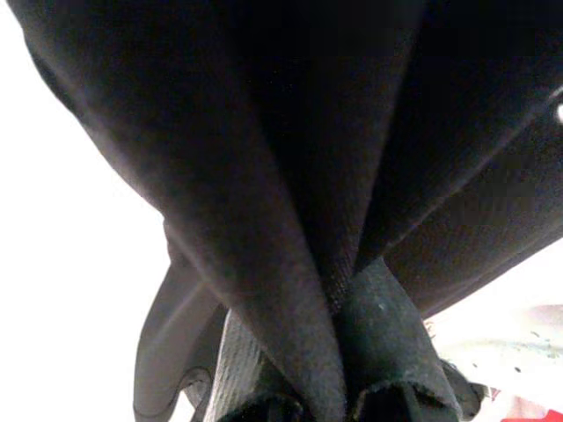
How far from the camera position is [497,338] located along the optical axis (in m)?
0.332

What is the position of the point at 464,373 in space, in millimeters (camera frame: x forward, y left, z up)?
(364, -184, -167)

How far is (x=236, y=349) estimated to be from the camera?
0.206 ft

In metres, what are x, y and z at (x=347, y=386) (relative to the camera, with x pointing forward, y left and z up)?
(0.057, -0.010, -0.028)

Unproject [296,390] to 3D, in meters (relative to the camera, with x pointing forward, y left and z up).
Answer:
(0.056, -0.002, -0.028)

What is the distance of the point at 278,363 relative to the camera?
5.8cm

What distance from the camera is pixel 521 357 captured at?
1.051 feet

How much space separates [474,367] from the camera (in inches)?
13.90

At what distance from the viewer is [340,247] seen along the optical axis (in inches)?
2.31

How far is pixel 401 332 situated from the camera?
57mm

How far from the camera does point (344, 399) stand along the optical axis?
0.184 feet

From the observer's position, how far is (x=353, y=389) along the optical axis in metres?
0.056
